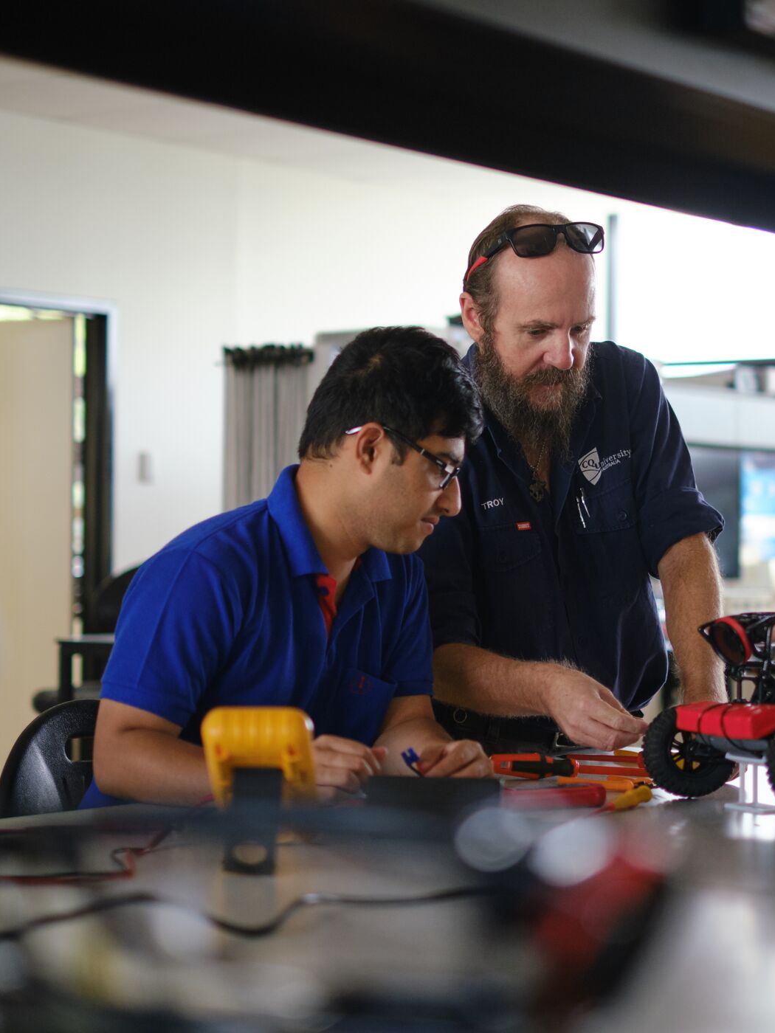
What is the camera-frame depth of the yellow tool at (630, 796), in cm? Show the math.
Edge pixels: (603, 811), (651, 788)
Real span parallel to the image plane ≈ 5.3 cm
Span in the image = √((651 - 603)² + (811 - 788)²) = 53 px
Focal length ≈ 1420 px
Depth = focal length · real span / span in the image = 1420 · 5.3 / 53 = 142.0 cm
